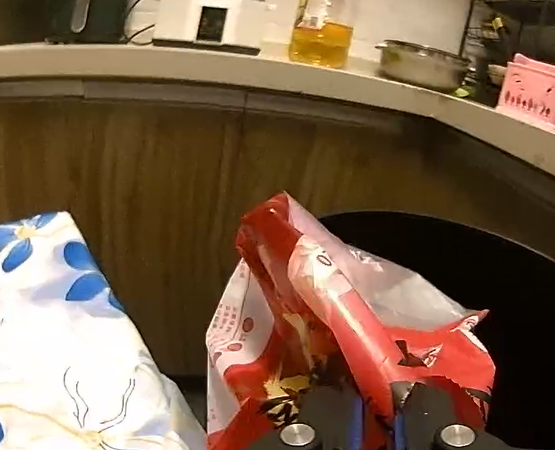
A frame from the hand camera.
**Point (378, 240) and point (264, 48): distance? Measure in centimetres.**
About 92.5 centimetres.

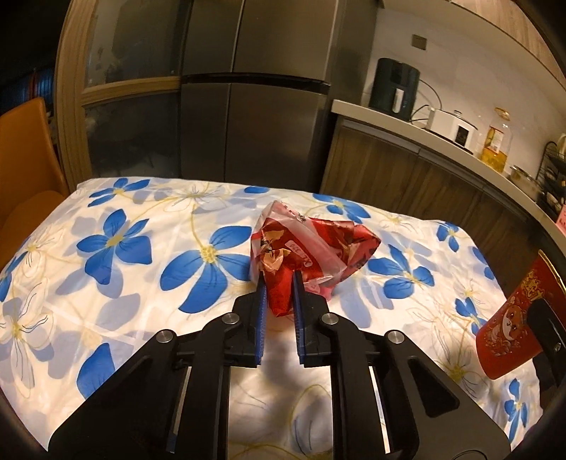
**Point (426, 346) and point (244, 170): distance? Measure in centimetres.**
About 81.5 centimetres.

